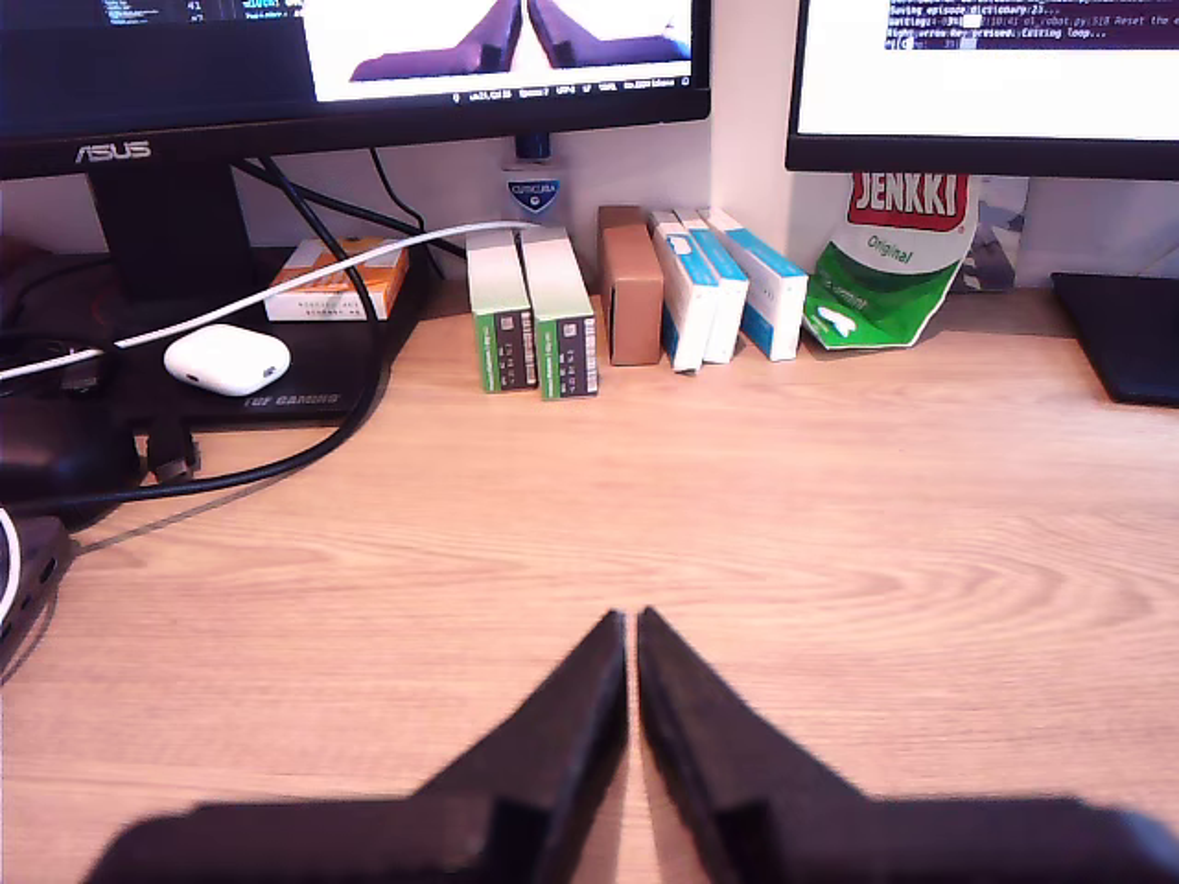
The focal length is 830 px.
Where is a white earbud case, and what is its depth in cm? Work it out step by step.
Position in the image: (227, 358)
Endpoints: (170, 346), (282, 374)
Size in pixels = √((282 - 170)² + (374 - 346)²) = 115 px
Physical size ≈ 5.9 cm
Distance from the camera = focal length × physical size / size in pixels = 830 × 5.9 / 115 = 42.6 cm
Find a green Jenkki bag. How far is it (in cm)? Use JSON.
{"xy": [892, 269], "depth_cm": 54.0}
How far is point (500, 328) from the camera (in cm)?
44.8
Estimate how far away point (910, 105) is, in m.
0.430
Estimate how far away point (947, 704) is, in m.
0.277
